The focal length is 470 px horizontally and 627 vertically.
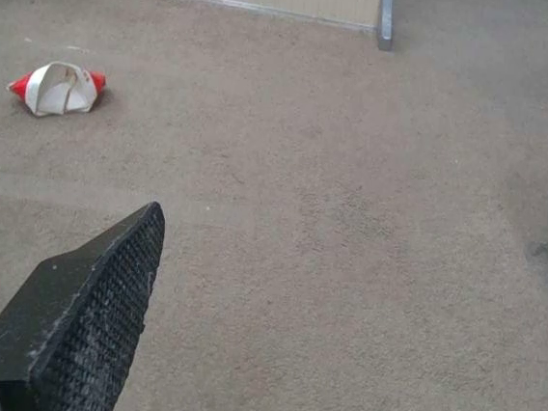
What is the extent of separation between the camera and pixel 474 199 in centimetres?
81.7

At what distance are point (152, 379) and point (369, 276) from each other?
0.31 meters

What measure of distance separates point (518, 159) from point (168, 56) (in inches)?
32.01

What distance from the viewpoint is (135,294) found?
0.11 meters

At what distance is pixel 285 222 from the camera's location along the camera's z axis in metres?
0.72

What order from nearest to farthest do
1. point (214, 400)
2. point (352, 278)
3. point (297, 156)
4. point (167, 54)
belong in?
point (214, 400), point (352, 278), point (297, 156), point (167, 54)

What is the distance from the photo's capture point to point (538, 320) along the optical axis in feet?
2.02

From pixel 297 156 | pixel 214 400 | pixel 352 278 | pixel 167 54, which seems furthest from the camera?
pixel 167 54

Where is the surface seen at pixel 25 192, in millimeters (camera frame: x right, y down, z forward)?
(-372, -15, 744)

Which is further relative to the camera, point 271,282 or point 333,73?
point 333,73

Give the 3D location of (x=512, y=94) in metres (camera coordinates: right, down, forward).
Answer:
(0.632, -0.221, 1.186)

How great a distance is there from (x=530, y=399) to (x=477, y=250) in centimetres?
23.0

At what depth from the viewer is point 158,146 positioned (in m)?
0.87

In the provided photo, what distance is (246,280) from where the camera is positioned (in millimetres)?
621

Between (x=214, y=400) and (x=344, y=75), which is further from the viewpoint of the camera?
(x=344, y=75)

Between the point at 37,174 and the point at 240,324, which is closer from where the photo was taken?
the point at 240,324

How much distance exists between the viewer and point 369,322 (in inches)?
23.20

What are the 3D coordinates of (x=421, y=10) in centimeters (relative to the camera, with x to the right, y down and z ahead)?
(52.4, -52.1, 162.4)

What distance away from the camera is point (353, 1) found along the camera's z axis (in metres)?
1.44

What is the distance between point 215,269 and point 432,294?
29.3 centimetres

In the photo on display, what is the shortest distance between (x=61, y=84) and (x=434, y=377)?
0.76m

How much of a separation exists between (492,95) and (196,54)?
75.2cm

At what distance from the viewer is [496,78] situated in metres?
1.25
